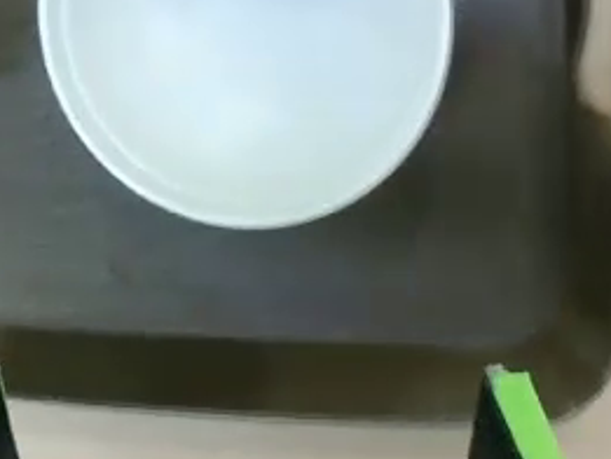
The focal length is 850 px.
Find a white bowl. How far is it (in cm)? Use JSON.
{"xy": [249, 19], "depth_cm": 26.6}
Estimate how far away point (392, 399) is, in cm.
28.1
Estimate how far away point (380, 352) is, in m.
0.296
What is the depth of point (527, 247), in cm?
27.6
